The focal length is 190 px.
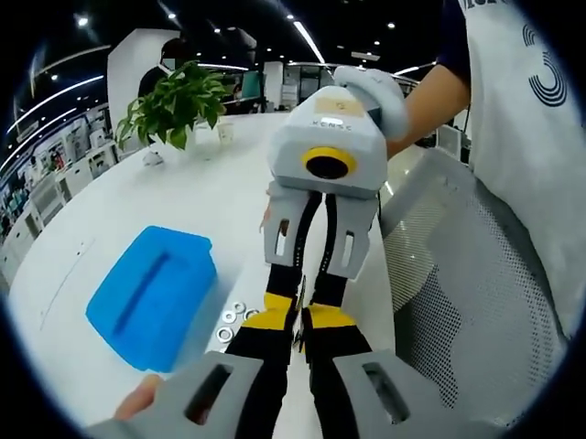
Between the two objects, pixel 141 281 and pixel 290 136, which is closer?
pixel 290 136

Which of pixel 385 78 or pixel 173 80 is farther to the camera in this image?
pixel 173 80

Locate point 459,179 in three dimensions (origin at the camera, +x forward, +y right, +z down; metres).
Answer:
(0.197, 0.229, -0.058)

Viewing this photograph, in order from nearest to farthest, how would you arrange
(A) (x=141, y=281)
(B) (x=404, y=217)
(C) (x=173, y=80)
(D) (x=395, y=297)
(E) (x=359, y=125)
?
(E) (x=359, y=125) < (A) (x=141, y=281) < (D) (x=395, y=297) < (B) (x=404, y=217) < (C) (x=173, y=80)

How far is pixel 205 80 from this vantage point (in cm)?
42.0

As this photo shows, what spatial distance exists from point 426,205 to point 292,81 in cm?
677.4

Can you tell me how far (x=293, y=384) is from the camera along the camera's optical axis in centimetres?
13.1

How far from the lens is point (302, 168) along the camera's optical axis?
10.5 cm

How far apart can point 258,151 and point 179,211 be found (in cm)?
37.3

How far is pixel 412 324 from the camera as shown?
197 millimetres

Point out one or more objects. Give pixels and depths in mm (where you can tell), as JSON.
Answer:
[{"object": "potted plant", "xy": [173, 105], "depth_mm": 359}, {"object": "tweezers", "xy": [298, 337]}, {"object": "mesh chair", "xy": [476, 303]}, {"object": "blue container", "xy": [150, 294], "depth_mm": 189}]

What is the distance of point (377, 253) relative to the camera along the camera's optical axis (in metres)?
0.268

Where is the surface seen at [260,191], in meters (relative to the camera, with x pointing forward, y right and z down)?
(0.402, -0.077, -0.062)

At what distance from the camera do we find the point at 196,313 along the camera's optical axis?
0.600 ft

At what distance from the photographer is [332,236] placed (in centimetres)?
13.9

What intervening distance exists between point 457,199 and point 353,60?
658.9 centimetres

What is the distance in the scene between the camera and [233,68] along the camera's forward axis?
397.1 centimetres

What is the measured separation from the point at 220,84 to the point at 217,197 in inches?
17.29
